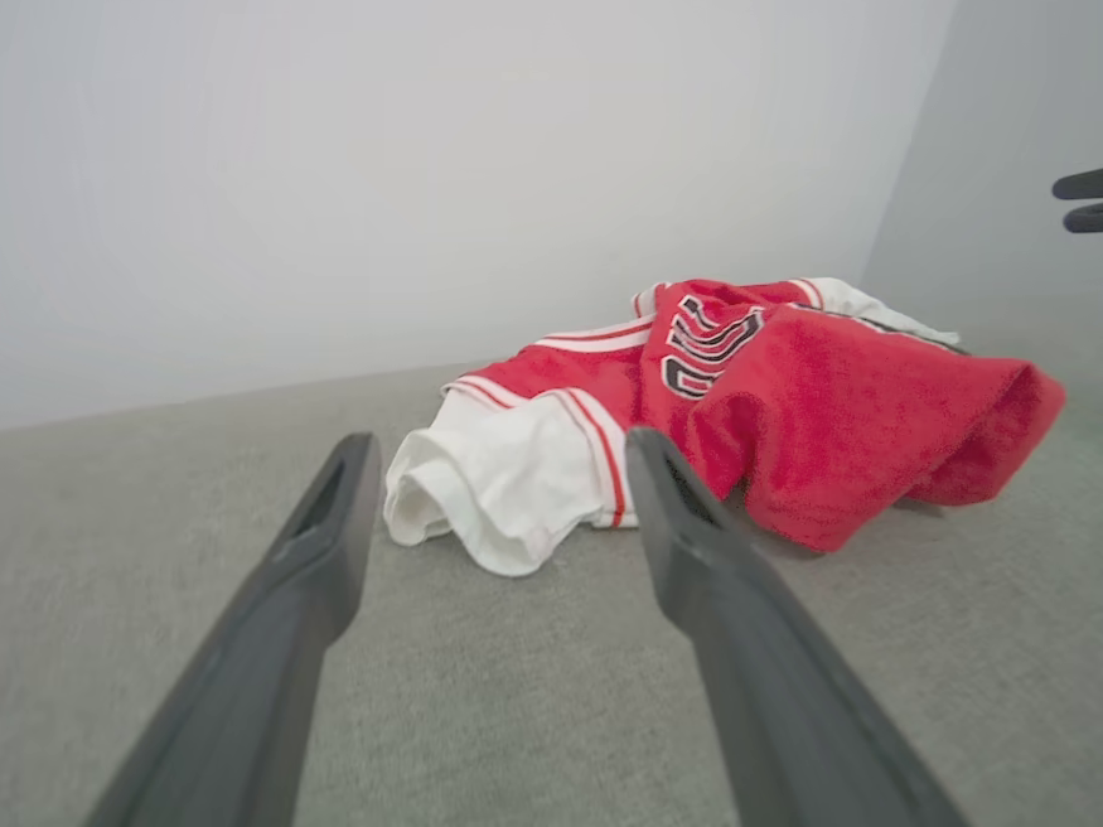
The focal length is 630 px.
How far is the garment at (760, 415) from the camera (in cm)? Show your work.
True size ≈ 24.6 cm
Opposite edges: (402, 444), (1062, 391)
Size in pixels = √((1062 − 402)² + (444 − 391)²) = 662 px
Depth = focal length × true size / size in pixels = 630 × 24.6 / 662 = 23.4 cm
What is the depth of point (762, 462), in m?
0.245
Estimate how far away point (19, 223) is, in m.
0.383
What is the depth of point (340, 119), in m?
0.426
